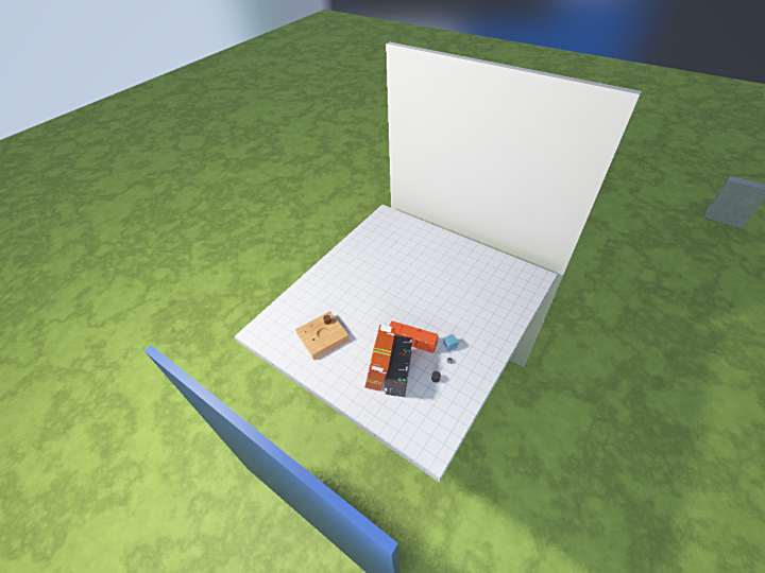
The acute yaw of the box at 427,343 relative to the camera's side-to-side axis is 22 degrees.
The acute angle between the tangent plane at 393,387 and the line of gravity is 1 degree.
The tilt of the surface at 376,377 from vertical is 0 degrees.
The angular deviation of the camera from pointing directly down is 42 degrees.
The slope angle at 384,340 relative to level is 11 degrees.
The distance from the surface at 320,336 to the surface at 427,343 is 0.308 m.
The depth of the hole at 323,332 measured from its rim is 0.007 m.
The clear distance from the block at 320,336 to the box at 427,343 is 0.110 m.
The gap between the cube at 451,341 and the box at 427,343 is 0.015 m.
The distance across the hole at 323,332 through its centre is 0.038 m.
